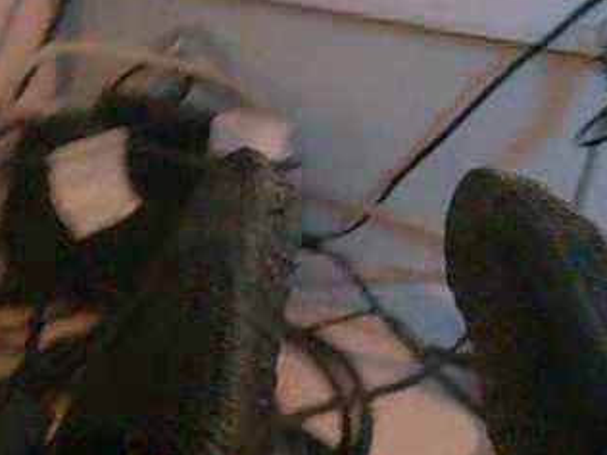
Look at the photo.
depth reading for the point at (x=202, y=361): 6.7 centimetres
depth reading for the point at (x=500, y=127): 46.7 centimetres
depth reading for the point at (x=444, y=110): 48.0 centimetres
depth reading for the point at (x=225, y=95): 52.8 centimetres
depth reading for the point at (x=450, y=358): 46.4 centimetres
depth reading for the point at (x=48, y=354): 31.8 centimetres
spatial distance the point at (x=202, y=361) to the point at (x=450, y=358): 41.3 centimetres
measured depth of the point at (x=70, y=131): 41.9 centimetres
